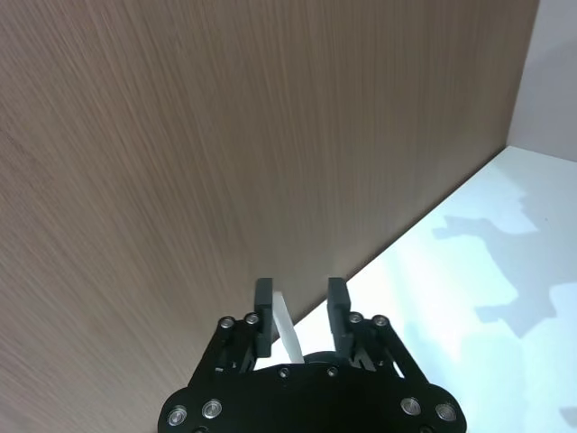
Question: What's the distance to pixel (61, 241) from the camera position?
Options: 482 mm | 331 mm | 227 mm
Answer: 227 mm

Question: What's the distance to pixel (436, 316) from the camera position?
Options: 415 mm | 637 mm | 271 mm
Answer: 415 mm

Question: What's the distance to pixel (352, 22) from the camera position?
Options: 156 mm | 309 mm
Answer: 309 mm

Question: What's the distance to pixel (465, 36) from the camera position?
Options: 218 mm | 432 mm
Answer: 432 mm

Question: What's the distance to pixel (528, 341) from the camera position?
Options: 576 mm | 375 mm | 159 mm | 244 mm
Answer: 375 mm

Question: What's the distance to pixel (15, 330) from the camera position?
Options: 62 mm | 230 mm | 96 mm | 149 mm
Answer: 230 mm

